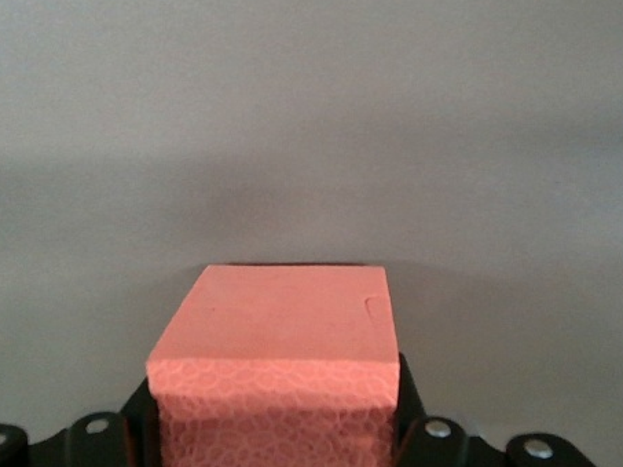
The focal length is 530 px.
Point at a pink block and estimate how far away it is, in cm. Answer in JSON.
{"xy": [272, 365], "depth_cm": 12.6}
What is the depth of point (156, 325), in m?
0.199
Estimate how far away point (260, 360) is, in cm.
12.6
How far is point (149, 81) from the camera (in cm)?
17.4
